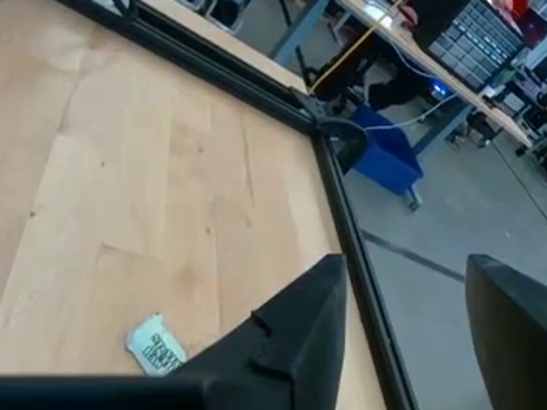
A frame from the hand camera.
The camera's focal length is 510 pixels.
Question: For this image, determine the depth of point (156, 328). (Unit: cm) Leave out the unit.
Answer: 34.9

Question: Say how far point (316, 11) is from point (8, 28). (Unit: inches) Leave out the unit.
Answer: 83.6

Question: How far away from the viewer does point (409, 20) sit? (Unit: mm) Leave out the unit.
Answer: 2644

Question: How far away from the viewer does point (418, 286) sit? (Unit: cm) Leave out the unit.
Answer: 257.7

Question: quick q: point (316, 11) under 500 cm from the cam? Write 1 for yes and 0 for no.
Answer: 1

